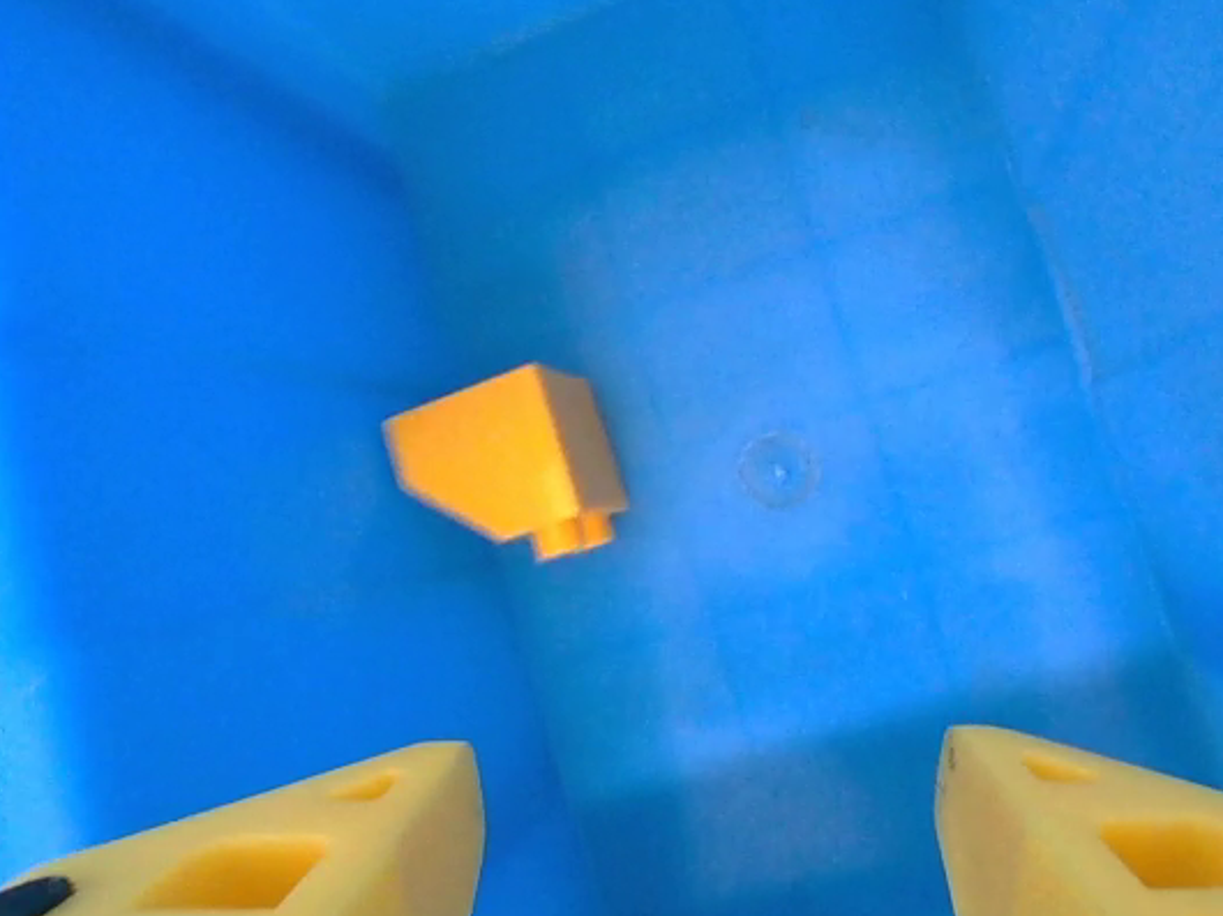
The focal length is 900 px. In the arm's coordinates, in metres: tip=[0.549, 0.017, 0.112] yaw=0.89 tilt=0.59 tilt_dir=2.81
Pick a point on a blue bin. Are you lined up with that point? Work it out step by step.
Blue bin: at (963, 227)
Where the gripper would land: (805, 656)
Error right in the image: about 0.034 m
Error up in the image: about 0.084 m
Image right, in the arm's axes = (cos(yaw), sin(yaw)) = (cos(0.89), sin(0.89)) = (0.629, 0.777)
Image up, in the arm's axes = (-sin(yaw), cos(yaw)) = (-0.777, 0.629)
Move = error right * image right + error up * image up = 0.034 * (0.629, 0.777) + 0.084 * (-0.777, 0.629) = (-0.044, 0.079) m
Goal = tip + move = (0.549, 0.017) + (-0.044, 0.079) = (0.505, 0.096) m
Length of the move = sqrt((-0.044)^2 + 0.079^2) = 0.090 m
Lined up (within 0.02 m)? 0.090 >= 0.02, so no
